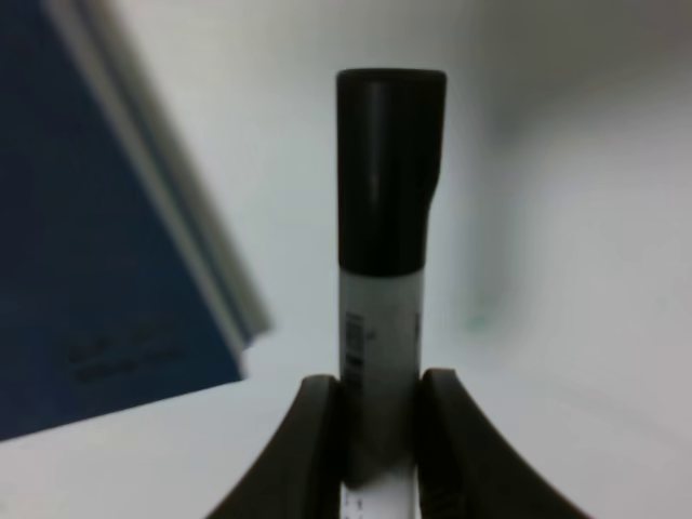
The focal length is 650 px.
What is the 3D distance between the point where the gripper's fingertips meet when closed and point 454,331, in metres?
0.114

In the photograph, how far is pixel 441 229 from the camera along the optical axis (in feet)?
0.701

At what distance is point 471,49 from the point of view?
188mm

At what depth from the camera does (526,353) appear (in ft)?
0.780

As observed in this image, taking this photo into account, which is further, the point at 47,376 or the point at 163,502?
the point at 163,502

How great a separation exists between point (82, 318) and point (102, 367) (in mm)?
19

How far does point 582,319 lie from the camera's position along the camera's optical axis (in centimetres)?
23.2

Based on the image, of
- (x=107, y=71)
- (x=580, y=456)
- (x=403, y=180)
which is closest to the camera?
(x=403, y=180)

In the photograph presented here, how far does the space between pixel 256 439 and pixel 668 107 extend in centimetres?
18.2

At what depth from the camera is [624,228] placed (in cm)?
21.7

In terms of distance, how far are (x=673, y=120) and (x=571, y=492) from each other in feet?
0.505

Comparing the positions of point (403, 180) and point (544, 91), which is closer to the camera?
point (403, 180)

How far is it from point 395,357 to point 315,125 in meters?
0.108

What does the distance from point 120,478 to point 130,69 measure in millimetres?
158

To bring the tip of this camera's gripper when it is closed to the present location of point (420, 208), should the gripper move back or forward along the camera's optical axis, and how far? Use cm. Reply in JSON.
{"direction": "back", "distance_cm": 2.5}

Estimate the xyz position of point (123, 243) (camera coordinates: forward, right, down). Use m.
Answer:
(0.194, -0.067, -0.006)

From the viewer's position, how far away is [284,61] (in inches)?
7.35

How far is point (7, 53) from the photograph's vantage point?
16.8cm

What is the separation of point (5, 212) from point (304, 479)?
5.70 inches

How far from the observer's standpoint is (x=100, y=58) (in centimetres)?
17.9

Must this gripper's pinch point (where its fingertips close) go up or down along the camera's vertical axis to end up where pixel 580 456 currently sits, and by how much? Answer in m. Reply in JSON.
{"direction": "down", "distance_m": 0.046}

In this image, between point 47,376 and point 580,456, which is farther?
point 580,456

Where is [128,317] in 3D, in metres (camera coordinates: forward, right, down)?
(0.205, -0.070, 0.017)

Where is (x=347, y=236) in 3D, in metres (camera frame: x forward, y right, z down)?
(0.102, -0.001, -0.004)

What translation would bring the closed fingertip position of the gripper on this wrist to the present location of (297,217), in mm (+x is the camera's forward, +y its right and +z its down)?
(86, -21, -45)

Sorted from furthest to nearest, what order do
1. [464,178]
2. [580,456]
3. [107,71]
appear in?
[580,456]
[464,178]
[107,71]

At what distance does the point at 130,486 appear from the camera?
259 millimetres
